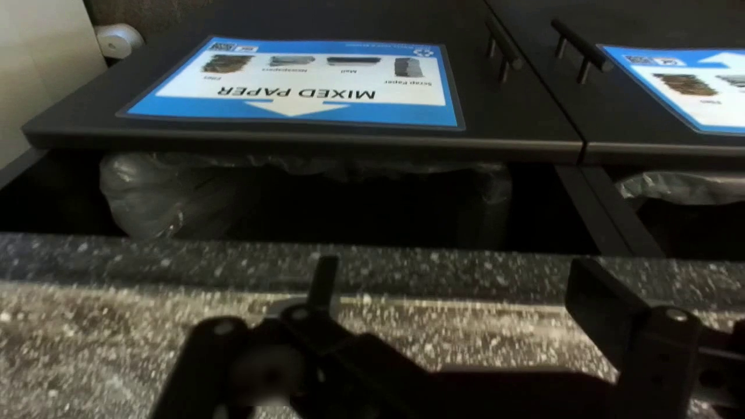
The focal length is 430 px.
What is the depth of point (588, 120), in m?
0.37
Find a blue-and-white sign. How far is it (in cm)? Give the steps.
Location: (355, 82)
Edge pixels: (168, 76), (452, 86)
Size in the image = √((452 - 168)² + (86 - 76)²) = 284 px
True size ≈ 28.5 cm
Distance from the camera = focal length × true size / size in the image = 430 × 28.5 / 284 = 43.2 cm
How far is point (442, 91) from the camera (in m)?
0.41
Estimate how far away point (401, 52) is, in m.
0.51
